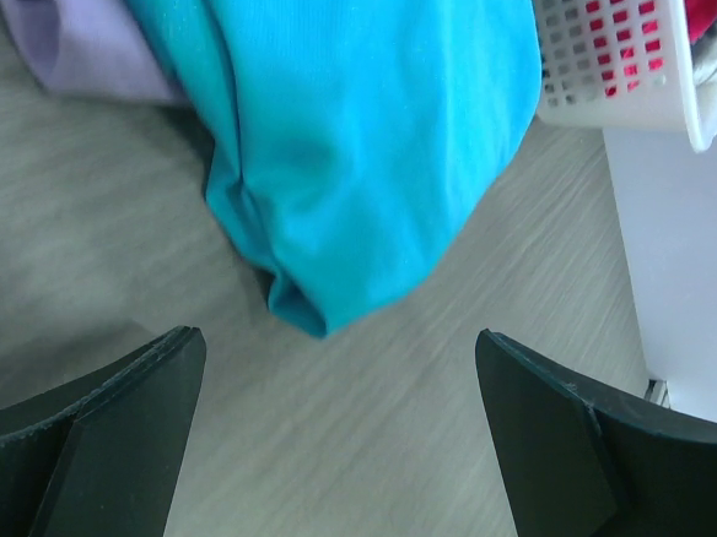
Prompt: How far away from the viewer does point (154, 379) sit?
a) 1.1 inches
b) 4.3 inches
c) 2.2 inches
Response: b

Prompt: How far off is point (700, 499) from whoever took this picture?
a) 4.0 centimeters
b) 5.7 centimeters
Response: b

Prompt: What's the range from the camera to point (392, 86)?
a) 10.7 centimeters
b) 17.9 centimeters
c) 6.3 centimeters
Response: b

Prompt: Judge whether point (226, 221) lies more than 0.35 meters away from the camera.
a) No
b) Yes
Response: a

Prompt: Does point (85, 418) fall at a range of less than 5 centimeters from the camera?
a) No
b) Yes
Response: a

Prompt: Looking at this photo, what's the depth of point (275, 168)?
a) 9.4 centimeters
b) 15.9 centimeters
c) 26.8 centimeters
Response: b

